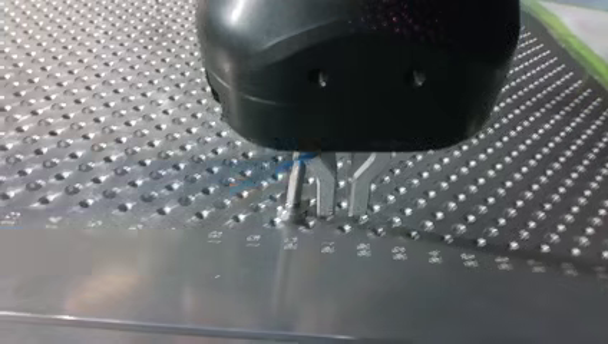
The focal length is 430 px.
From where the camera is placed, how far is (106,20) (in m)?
0.414

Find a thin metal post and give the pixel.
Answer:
(291, 197)

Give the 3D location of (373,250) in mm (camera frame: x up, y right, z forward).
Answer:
(-35, 35, 237)

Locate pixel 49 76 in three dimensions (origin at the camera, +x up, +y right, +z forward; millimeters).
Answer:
(81, -193, 326)

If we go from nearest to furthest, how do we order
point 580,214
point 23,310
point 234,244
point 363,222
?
point 23,310 → point 234,244 → point 363,222 → point 580,214

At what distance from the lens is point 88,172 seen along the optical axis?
0.251m

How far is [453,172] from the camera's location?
1.001 feet

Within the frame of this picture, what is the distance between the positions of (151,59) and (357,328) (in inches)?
11.26

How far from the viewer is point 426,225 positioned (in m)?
0.259

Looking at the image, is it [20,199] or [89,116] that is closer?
[20,199]

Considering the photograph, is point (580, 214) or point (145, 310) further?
point (580, 214)

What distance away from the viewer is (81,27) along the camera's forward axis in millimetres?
395

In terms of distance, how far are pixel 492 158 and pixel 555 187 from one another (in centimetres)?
4.6

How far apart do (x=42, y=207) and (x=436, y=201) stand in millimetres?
225

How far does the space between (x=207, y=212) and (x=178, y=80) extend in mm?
153

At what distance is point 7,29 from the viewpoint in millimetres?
371

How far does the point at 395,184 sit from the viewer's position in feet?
0.937

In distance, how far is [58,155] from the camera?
0.258 metres
